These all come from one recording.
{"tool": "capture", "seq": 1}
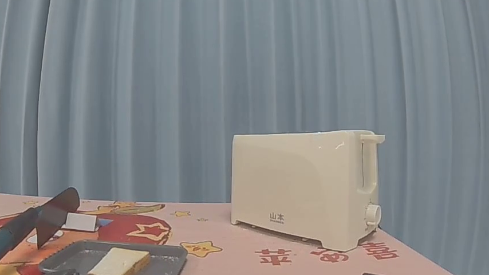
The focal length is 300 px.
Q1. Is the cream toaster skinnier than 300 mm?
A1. yes

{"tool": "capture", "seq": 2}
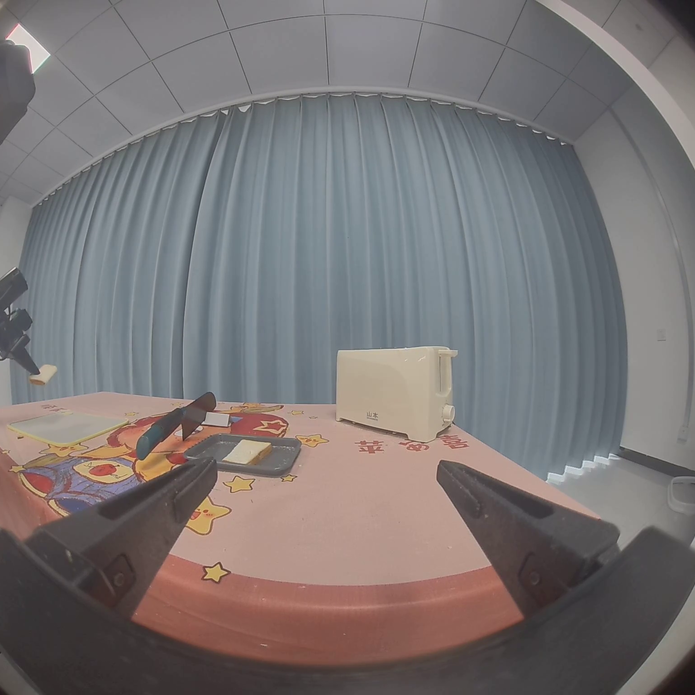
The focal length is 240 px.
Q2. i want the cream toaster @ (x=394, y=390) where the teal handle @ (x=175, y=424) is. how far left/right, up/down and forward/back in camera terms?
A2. left by 348 mm, down by 41 mm, back by 92 mm

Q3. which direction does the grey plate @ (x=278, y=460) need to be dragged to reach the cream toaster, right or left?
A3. right

